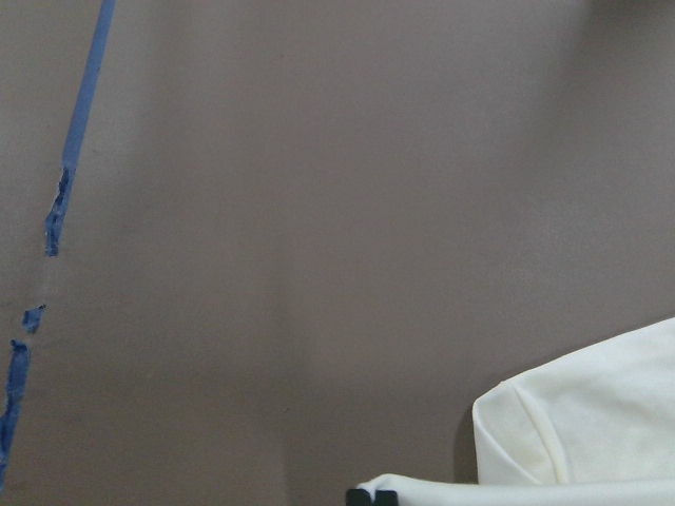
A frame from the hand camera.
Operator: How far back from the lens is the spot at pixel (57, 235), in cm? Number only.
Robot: 27.0
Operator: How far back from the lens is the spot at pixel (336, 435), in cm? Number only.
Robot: 23.5
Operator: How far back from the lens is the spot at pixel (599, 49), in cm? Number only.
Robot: 32.7
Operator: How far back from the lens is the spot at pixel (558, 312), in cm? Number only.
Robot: 25.9
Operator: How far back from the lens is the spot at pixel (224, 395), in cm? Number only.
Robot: 24.1
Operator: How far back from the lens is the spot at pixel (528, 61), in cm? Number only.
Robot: 32.2
